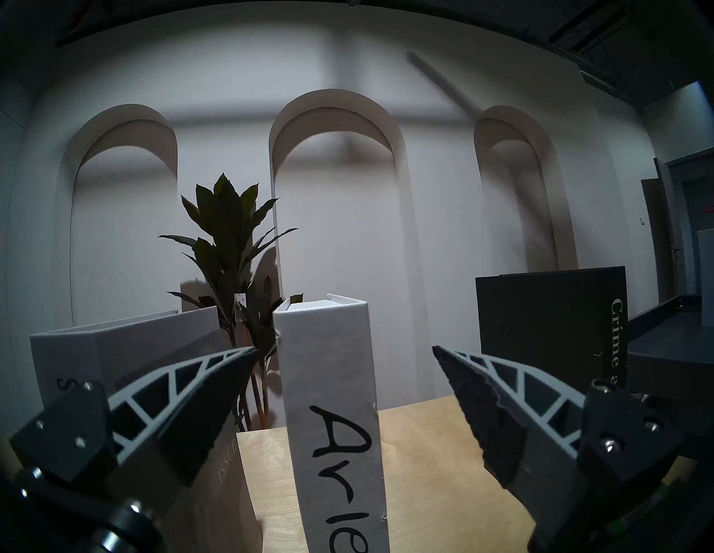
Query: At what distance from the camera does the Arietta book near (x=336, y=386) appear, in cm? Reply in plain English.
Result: I'd estimate 11 cm.
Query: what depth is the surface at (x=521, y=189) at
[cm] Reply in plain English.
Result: About 195 cm from the camera.
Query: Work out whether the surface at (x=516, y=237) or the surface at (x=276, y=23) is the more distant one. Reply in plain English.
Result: The surface at (x=516, y=237) is more distant.
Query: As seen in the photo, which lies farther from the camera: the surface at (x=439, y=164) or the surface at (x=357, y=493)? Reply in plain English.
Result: The surface at (x=439, y=164) is the farther one.
